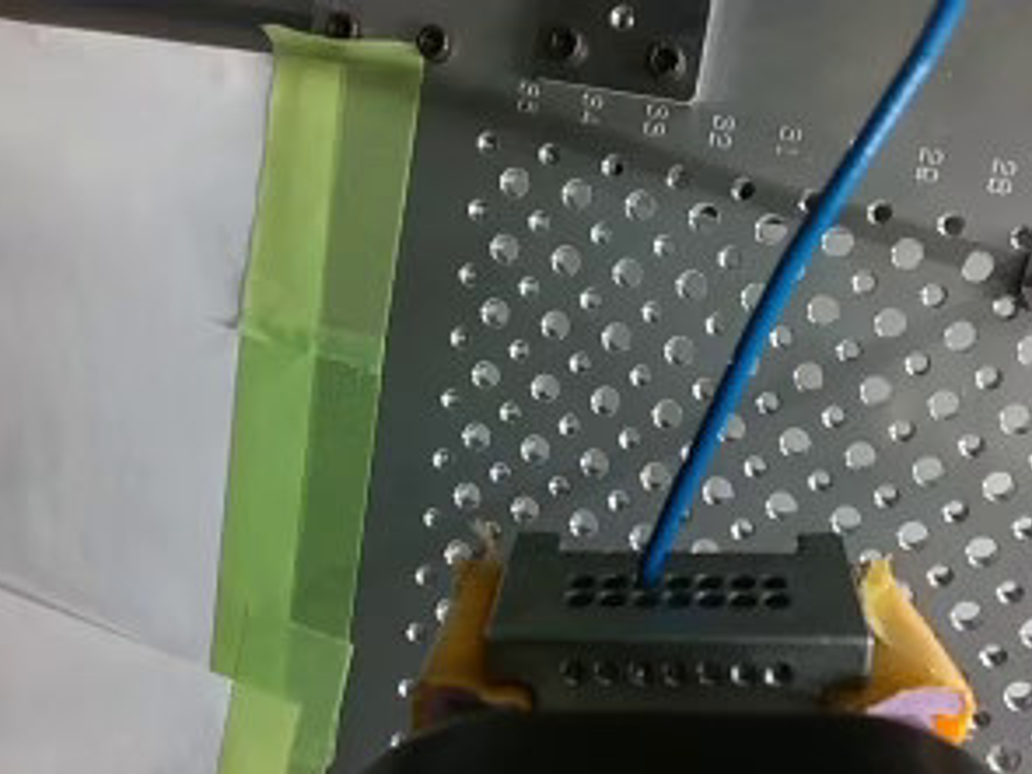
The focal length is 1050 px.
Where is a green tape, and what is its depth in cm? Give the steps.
Pixel: (309, 351)
Edge pixels: (231, 432), (371, 446)
Apparent span = √((371 − 231)² + (446 − 432)²) = 141 px
Physical span ≈ 5.0 cm
Depth = focal length × physical span ÷ apparent span = 1050 × 5.0 ÷ 141 = 37.2 cm
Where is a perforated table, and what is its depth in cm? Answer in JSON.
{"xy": [967, 527], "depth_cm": 31.0}
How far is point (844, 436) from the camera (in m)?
0.31
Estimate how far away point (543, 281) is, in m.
0.33
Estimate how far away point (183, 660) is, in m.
0.37
